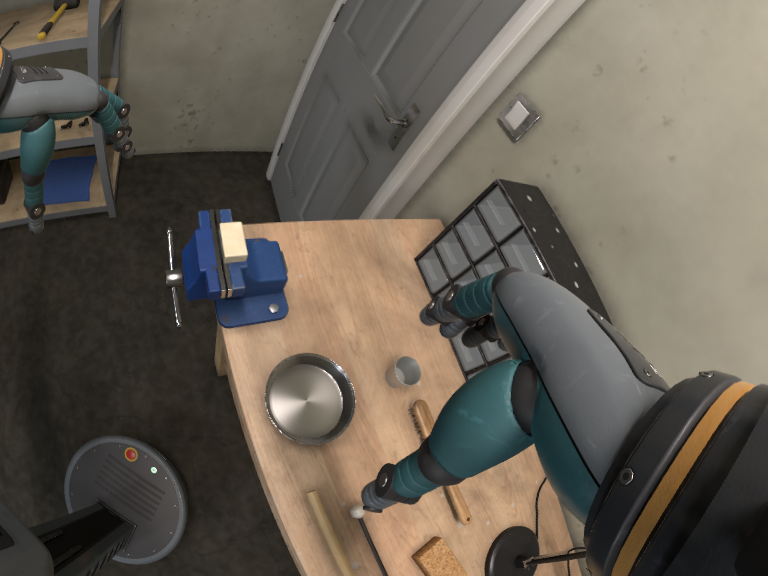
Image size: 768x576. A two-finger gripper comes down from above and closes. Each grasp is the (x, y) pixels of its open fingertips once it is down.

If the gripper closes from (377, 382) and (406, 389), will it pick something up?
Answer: No

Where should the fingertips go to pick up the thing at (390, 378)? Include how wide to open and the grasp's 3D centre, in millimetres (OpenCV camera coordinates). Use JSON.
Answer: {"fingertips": [[381, 365], [399, 392]], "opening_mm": 61, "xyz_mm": [12, 168, 618]}

